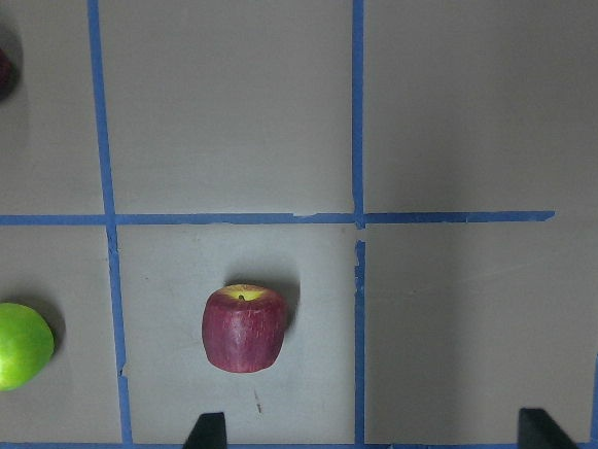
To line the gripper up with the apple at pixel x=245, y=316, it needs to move 0.09 metres to the left.
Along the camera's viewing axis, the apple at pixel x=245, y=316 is 0.40 metres out.
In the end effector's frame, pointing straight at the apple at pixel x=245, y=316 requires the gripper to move down.
